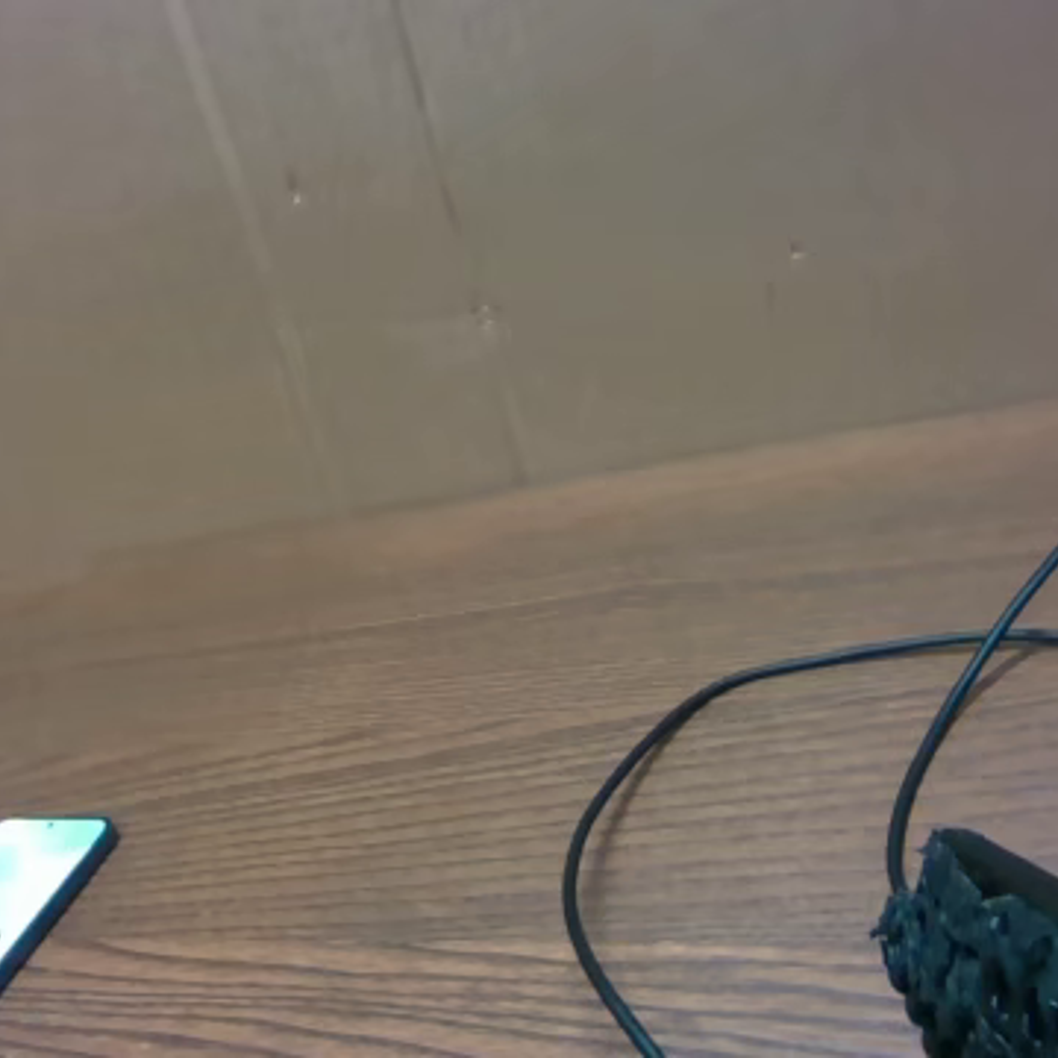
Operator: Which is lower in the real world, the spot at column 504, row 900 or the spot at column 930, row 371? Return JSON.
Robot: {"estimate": "spot at column 504, row 900"}
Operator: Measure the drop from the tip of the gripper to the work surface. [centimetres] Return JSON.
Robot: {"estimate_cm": 19.0}
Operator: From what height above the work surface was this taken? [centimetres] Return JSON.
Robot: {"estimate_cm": 25.8}
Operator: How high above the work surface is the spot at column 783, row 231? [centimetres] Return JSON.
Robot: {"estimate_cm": 12.9}
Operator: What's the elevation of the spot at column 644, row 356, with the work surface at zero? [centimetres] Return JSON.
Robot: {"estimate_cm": 7.3}
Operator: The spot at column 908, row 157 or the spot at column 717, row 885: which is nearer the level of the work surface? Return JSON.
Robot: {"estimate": "spot at column 717, row 885"}
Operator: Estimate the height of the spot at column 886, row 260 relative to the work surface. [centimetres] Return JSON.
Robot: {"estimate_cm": 10.0}
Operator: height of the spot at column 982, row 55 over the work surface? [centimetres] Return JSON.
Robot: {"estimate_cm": 19.3}
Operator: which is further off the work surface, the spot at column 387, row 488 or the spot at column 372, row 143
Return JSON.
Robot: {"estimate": "spot at column 372, row 143"}
